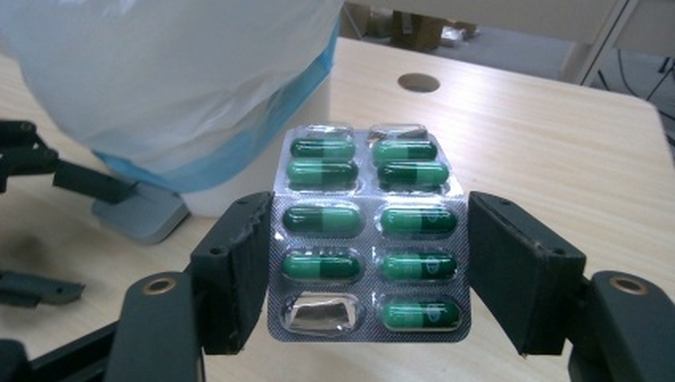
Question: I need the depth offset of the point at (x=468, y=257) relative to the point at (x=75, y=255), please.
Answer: -14 centimeters

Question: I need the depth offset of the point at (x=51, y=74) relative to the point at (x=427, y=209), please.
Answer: 4 centimeters

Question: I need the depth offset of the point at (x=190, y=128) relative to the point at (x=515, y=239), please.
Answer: 11 centimeters

